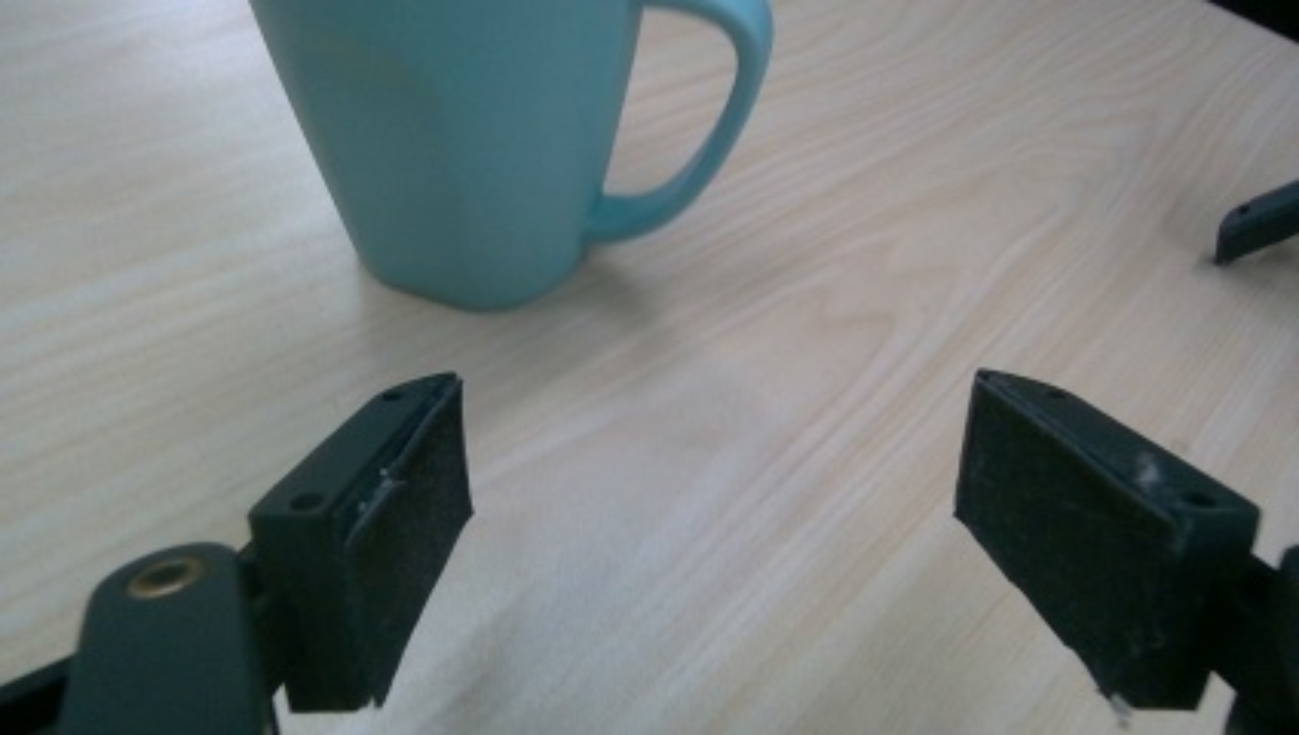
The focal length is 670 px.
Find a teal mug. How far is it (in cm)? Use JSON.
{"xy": [458, 96], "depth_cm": 12.9}
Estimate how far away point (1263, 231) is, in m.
0.244
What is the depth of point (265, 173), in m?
0.208
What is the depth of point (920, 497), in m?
0.174
